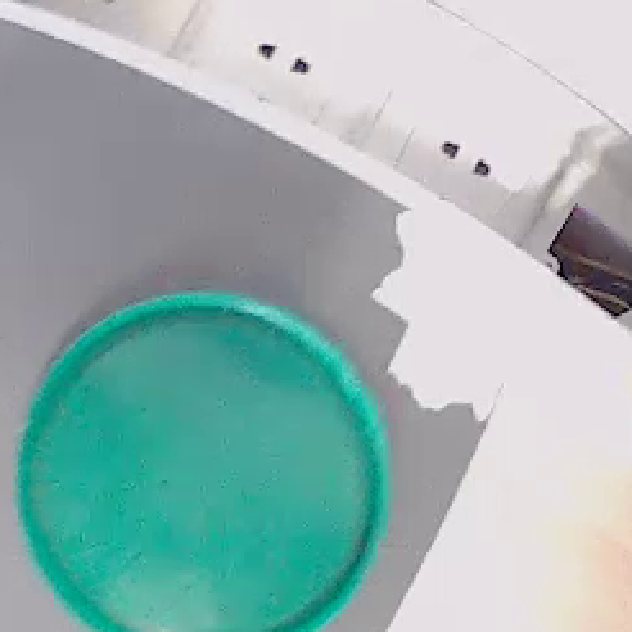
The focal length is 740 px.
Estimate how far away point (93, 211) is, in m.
0.175
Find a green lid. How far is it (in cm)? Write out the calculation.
Location: (201, 479)
Edge pixels: (16, 481), (389, 481)
Apparent size = 389 − 16 = 373 px
True size ≈ 8.6 cm
Depth = focal length × true size ÷ apparent size = 740 × 8.6 ÷ 373 = 17.1 cm
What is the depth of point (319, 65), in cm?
21.4
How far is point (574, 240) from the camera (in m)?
0.205
